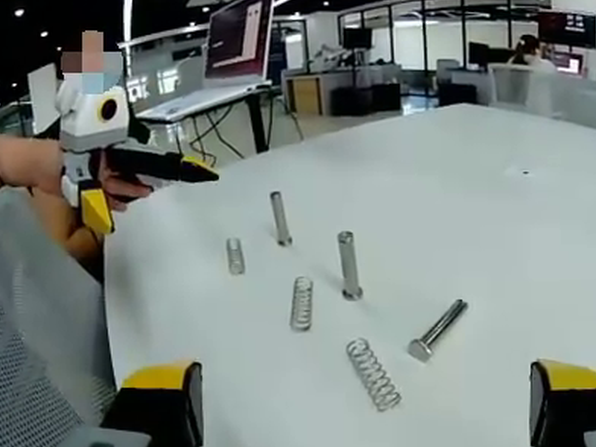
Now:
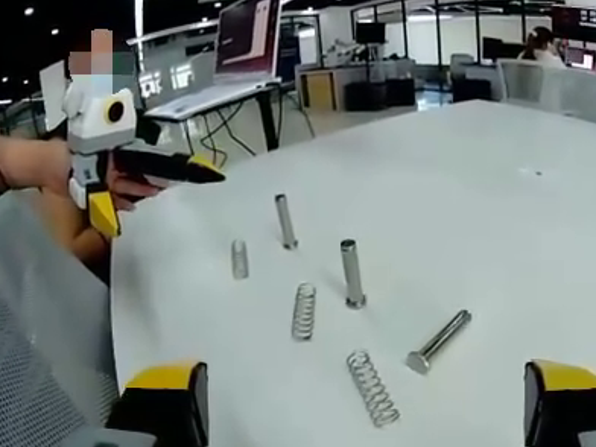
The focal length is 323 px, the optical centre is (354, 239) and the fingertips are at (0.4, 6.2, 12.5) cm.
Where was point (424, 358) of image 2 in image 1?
[426, 345]
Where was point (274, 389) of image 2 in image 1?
[274, 380]
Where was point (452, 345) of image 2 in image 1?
[450, 332]
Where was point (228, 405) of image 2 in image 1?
[222, 408]
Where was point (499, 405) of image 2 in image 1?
[500, 389]
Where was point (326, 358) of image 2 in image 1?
[324, 347]
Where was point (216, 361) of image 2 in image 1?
[213, 356]
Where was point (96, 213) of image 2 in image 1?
[89, 210]
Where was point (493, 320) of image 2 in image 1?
[487, 310]
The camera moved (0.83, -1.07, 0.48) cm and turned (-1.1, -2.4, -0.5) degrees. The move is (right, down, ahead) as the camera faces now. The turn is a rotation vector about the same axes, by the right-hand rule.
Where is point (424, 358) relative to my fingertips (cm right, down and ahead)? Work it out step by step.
In image 1: (426, 345)
Lens distortion: too large to triangulate
Estimated depth ≈ 20.2 cm
Right of the camera ≈ 4.7 cm
Down from the camera ≈ 8.0 cm
Offset = (right, down, depth) - fingertips = (4.7, 8.0, 20.2) - (0.4, 6.2, 12.5) = (4.3, 1.8, 7.7) cm
Between the fingers? no
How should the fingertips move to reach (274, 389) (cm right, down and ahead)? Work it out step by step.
In image 1: (274, 380)
Lens distortion: too large to triangulate
Estimated depth ≈ 19.3 cm
Right of the camera ≈ -5.3 cm
Down from the camera ≈ 10.1 cm
Offset = (right, down, depth) - fingertips = (-5.3, 10.1, 19.3) - (0.4, 6.2, 12.5) = (-5.7, 3.9, 6.8) cm
Between the fingers? no
